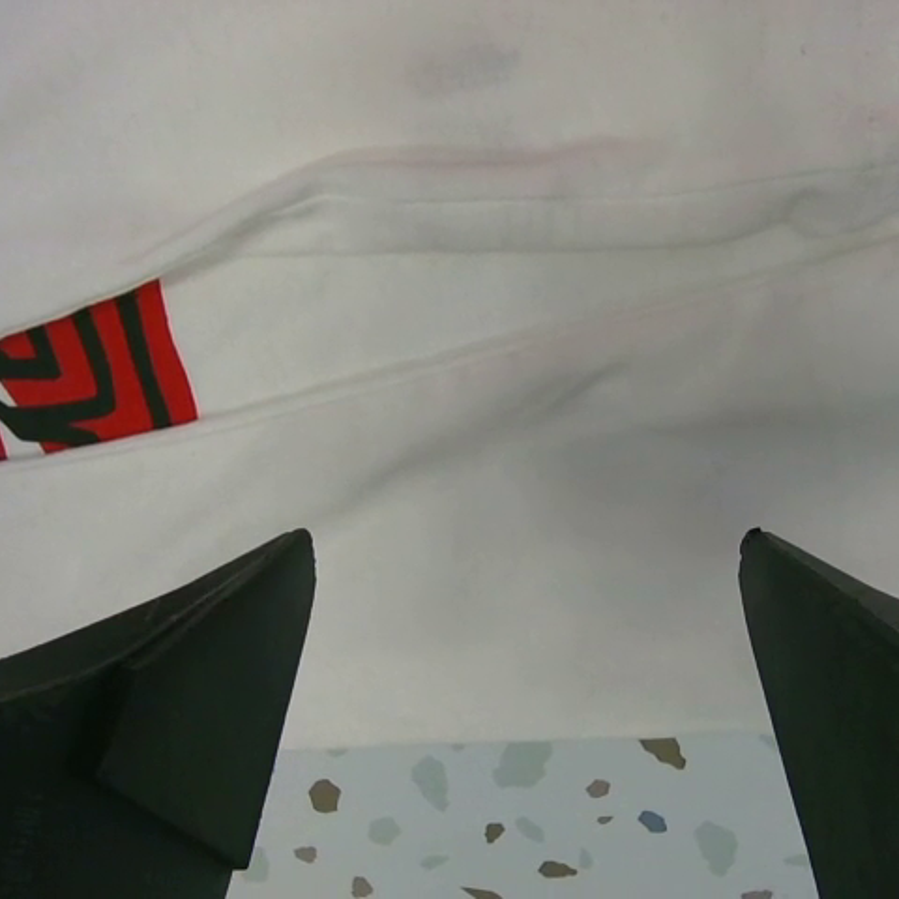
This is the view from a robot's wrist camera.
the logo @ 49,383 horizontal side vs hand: Left
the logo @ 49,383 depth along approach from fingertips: 4 in
